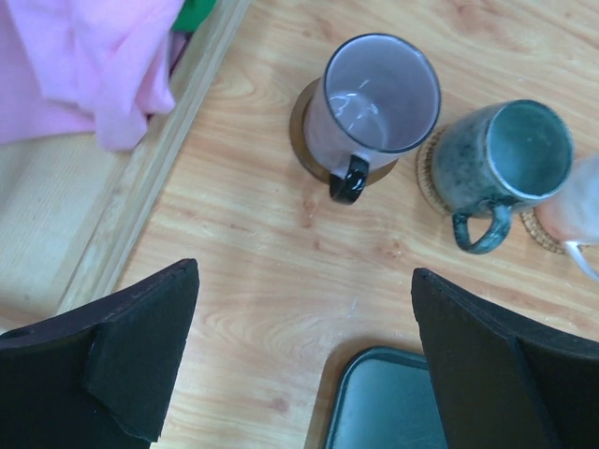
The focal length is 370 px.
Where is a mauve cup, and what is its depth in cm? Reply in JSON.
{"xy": [375, 105], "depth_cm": 33.5}
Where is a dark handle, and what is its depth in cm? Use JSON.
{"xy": [346, 189], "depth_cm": 25.7}
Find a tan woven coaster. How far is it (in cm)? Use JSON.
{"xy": [533, 226], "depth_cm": 37.8}
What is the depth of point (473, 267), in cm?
36.3
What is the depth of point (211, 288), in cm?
30.8
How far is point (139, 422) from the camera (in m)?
0.100
